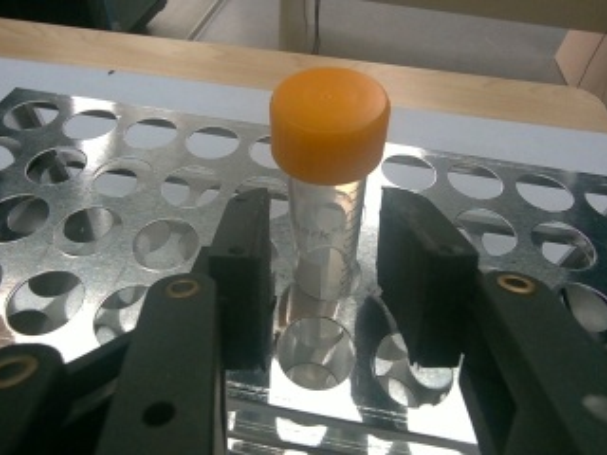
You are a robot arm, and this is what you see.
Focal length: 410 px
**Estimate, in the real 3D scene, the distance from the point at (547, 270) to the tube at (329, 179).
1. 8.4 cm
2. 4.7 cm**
1

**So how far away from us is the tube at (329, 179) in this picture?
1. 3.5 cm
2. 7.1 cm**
2

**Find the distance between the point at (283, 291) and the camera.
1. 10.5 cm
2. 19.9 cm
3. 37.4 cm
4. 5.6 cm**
1

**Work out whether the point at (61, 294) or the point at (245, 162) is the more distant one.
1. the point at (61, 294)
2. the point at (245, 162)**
2

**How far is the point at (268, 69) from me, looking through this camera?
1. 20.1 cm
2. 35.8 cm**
2

